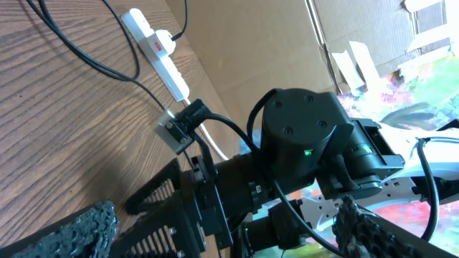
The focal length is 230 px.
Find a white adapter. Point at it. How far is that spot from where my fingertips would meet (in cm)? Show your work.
Where the fingertips would meet: pixel (228, 211), depth ≈ 9.5 cm
White adapter: pixel (155, 42), depth ≈ 45.1 cm
Forward = object depth − fingertip depth = 45.1 − 9.5 = 35.6 cm
Right of the fingertips ≈ -14.5 cm
Down from the fingertips ≈ -20.3 cm
Straight-line distance = √(forward² + right² + down²) = √(35.6² + (-14.5)² + (-20.3)²) = 43.5 cm
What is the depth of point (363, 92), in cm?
95.9
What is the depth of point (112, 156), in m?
0.286
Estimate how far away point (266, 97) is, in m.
0.199
